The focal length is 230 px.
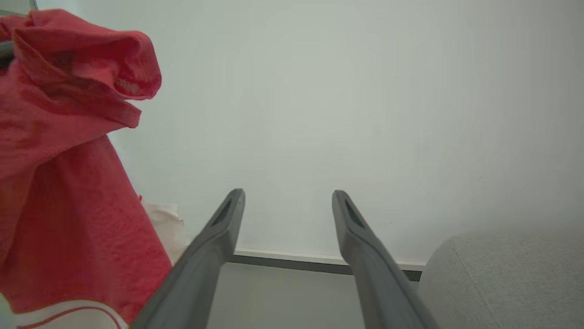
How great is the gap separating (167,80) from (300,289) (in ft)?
2.606

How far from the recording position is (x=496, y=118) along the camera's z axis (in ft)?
1.627

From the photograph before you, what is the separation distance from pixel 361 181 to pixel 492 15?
457 mm

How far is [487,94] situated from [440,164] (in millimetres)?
184

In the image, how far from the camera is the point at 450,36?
46.3 cm

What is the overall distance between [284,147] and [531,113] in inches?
23.52

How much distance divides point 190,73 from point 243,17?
224 mm

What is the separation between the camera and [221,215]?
9.2 cm

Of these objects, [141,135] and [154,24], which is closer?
[154,24]

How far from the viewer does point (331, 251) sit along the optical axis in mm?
757

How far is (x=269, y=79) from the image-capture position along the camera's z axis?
0.601 metres

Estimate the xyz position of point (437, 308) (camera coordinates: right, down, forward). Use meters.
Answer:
(0.235, 0.202, 0.346)

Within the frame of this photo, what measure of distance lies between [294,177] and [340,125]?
203mm

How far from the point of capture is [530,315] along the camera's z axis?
9.12 inches

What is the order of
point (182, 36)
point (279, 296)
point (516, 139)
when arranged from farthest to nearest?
1. point (279, 296)
2. point (182, 36)
3. point (516, 139)

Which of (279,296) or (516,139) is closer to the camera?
(516,139)

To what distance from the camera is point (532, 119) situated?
47.6cm

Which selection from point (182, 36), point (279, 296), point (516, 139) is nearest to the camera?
point (516, 139)

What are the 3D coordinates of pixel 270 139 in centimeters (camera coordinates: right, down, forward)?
(-6.0, -12.9, 66.4)

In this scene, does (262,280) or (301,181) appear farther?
(262,280)

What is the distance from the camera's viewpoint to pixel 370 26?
0.496 m

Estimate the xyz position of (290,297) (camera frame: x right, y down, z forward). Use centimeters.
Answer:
(0.0, 37.4, 72.0)

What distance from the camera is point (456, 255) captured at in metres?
0.363
